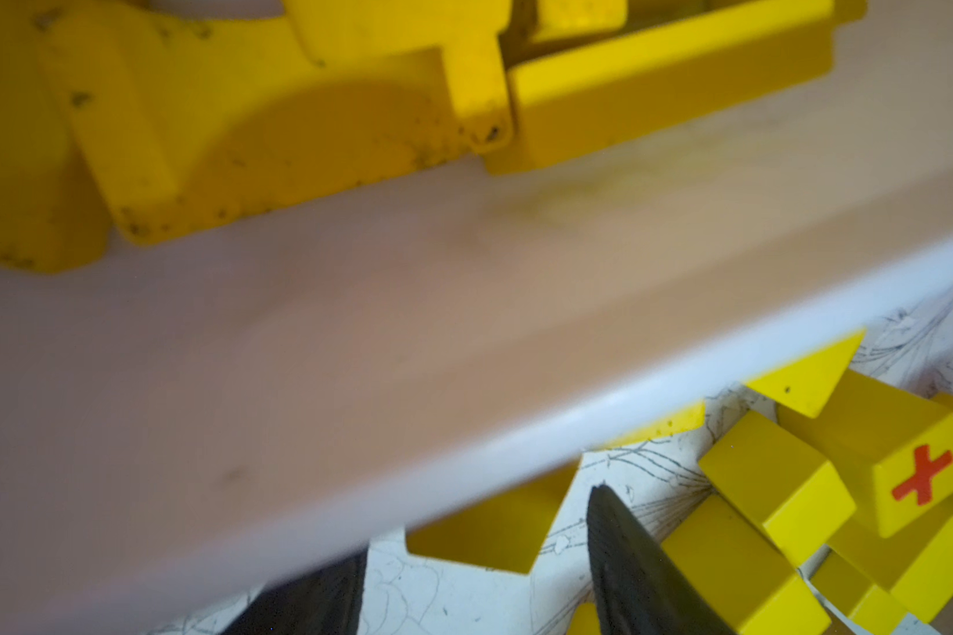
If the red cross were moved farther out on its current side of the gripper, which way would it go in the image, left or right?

Right.

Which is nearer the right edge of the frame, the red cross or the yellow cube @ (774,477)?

The red cross.

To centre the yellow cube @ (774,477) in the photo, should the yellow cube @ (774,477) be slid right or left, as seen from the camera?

Left.

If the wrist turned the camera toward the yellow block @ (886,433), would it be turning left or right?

Right.

